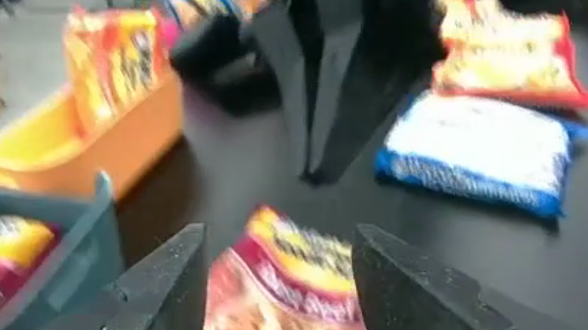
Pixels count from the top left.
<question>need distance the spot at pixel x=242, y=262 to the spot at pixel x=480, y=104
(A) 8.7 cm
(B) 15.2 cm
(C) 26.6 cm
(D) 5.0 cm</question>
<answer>(C)</answer>
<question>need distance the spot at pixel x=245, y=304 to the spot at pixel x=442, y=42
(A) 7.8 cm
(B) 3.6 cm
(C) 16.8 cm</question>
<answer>(C)</answer>
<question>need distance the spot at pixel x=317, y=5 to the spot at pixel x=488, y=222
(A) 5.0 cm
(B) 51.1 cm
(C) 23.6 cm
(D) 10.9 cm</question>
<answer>(C)</answer>
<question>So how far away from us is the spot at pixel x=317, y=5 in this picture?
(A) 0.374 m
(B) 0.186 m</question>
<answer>(B)</answer>
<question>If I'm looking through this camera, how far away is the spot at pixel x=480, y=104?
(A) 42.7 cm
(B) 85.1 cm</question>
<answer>(A)</answer>
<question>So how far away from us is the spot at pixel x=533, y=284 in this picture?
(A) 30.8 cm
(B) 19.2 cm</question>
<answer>(A)</answer>
